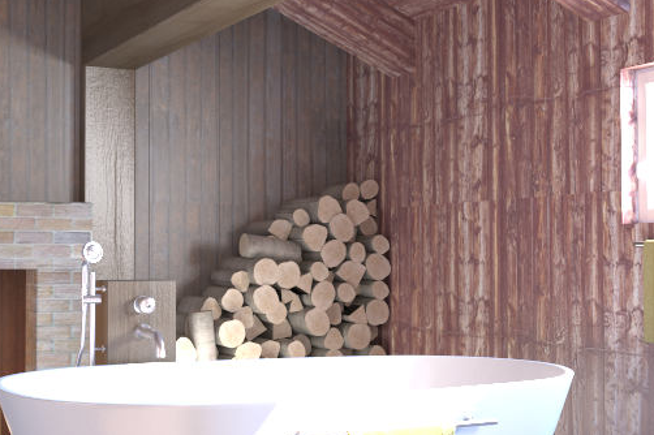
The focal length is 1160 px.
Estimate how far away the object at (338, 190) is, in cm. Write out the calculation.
Edge pixels: (321, 194), (359, 187)
Real span: about 20.3 cm
Apparent span = sqrt((359 - 321)^2 + (194 - 187)^2) = 39 px
Depth = focal length * real span / apparent span = 1160 * 20.3 / 39 = 603.8 cm
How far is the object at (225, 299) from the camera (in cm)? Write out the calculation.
Edge pixels: (208, 286), (240, 307)
Real span: about 19.5 cm
Apparent span = sqrt((240 - 208)^2 + (307 - 286)^2) = 38 px
Depth = focal length * real span / apparent span = 1160 * 19.5 / 38 = 595.3 cm
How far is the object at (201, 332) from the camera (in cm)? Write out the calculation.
Edge pixels: (198, 312), (203, 361)
Real span: about 23.6 cm
Apparent span = sqrt((203 - 198)^2 + (361 - 312)^2) = 49 px
Depth = focal length * real span / apparent span = 1160 * 23.6 / 49 = 558.7 cm
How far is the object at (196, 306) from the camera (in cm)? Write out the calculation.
Edge pixels: (177, 303), (221, 311)
Real span: about 21.9 cm
Apparent span = sqrt((221 - 177)^2 + (311 - 303)^2) = 45 px
Depth = focal length * real span / apparent span = 1160 * 21.9 / 45 = 564.5 cm
